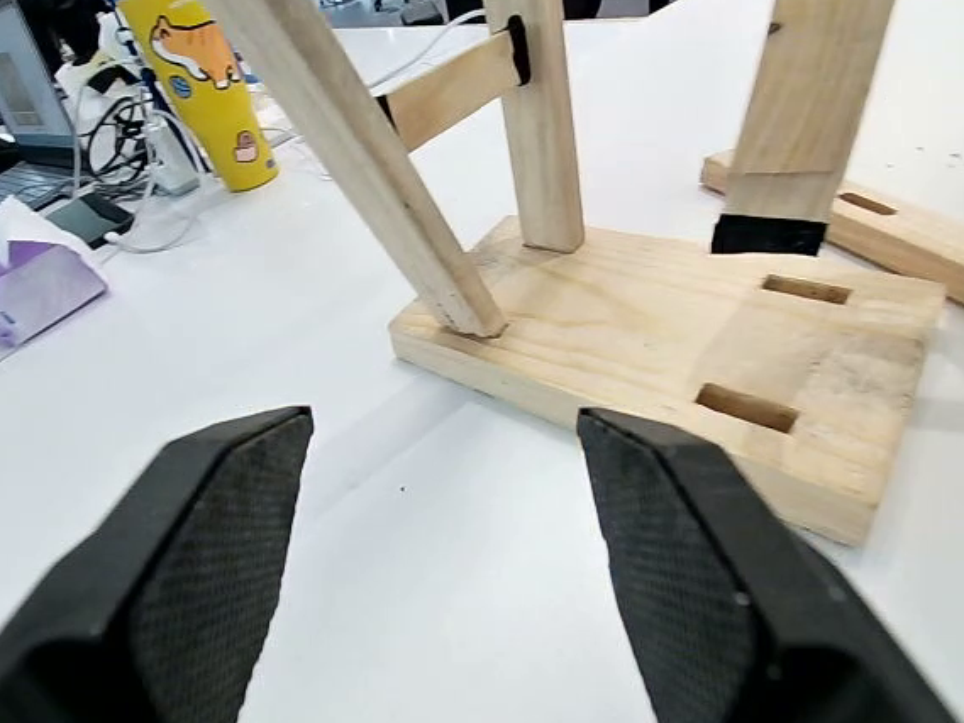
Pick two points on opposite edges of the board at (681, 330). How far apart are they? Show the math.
Real size ~ 23.2 cm
Edges: (473, 248), (908, 421)
Size in pixels = sqrt((908 - 473)**2 + (421 - 248)**2) = 468 px
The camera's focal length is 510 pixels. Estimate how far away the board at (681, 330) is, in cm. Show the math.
Depth = focal length * real size / size in pixels = 510 * 23.2 / 468 = 25.3 cm
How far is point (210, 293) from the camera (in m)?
0.441
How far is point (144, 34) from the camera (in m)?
0.498
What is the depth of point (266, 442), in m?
0.081
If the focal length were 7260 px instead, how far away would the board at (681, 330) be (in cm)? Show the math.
Depth = focal length * real size / size in pixels = 7260 * 23.2 / 468 = 359.9 cm
